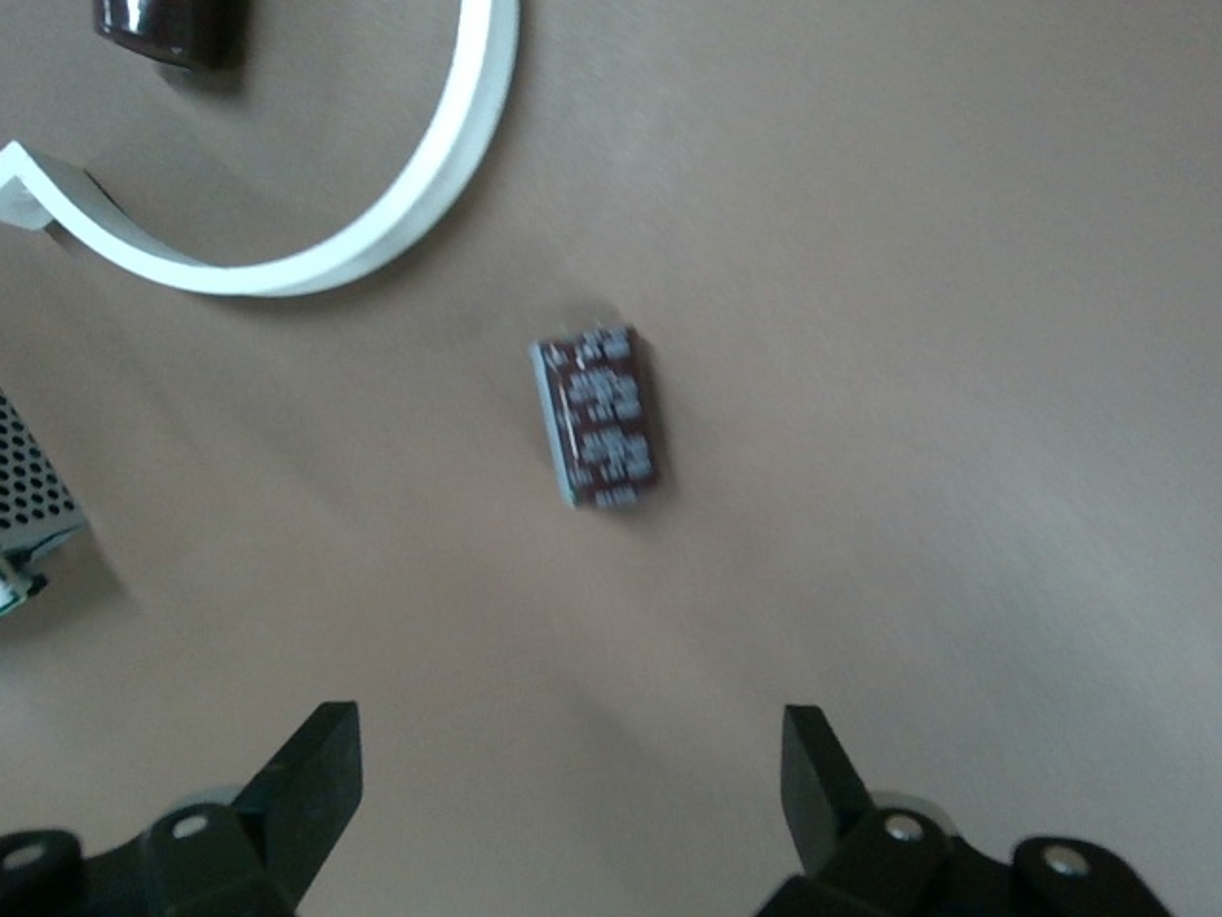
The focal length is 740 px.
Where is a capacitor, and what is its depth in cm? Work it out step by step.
Location: (602, 419)
Endpoints: (580, 334), (613, 507)
Size in the image = sqrt((613 - 580)^2 + (507 - 334)^2) = 176 px
Actual size: about 4.9 cm
Depth = focal length * actual size / size in the image = 740 * 4.9 / 176 = 20.6 cm
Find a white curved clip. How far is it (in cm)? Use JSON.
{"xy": [365, 218], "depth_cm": 20.3}
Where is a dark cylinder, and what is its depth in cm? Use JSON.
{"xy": [174, 29], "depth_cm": 20.4}
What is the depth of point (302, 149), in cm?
22.4
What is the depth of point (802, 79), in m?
0.201
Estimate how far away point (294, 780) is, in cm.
12.2
